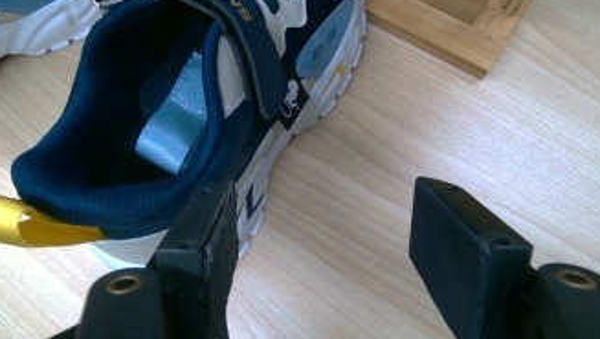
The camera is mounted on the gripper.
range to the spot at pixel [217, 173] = 5.9 in.
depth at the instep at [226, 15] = 5.5 in.
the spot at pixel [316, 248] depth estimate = 8.2 in.
